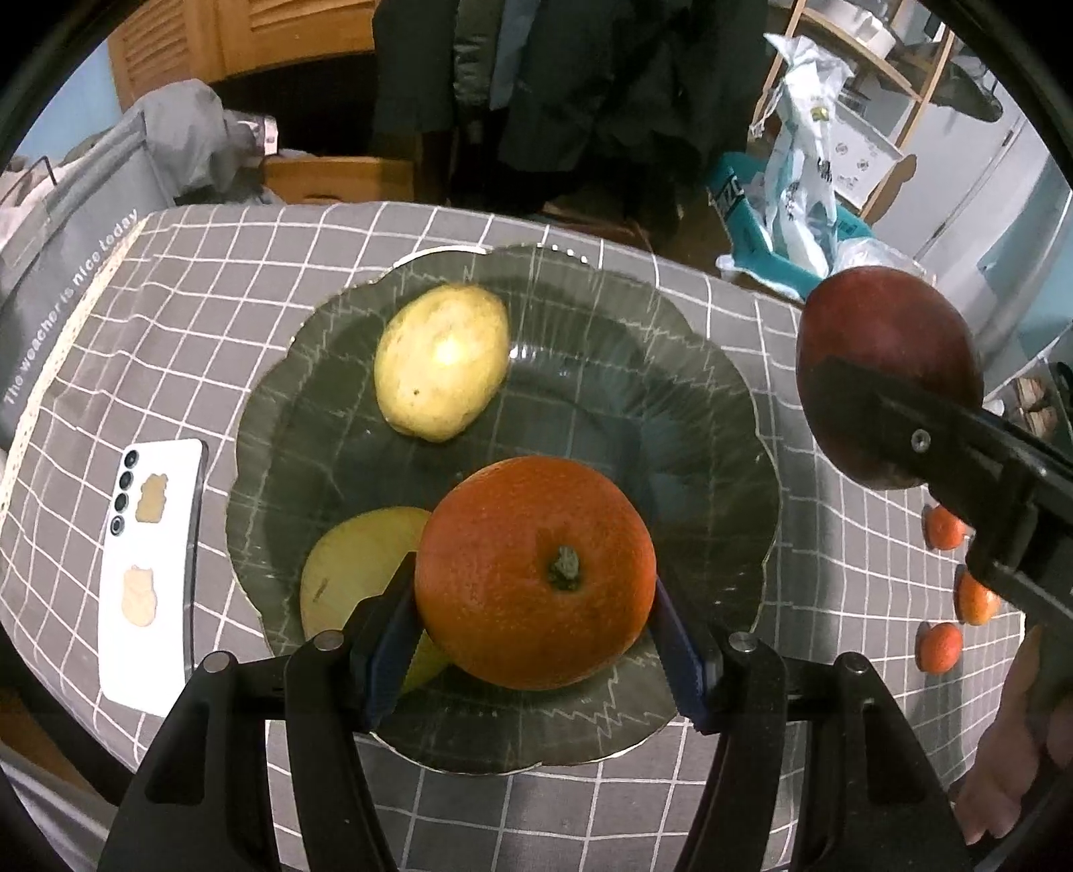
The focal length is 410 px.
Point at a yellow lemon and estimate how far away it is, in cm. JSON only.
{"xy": [440, 363], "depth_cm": 16.7}
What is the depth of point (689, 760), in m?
0.15
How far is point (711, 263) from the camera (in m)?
0.45
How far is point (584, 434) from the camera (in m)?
0.22
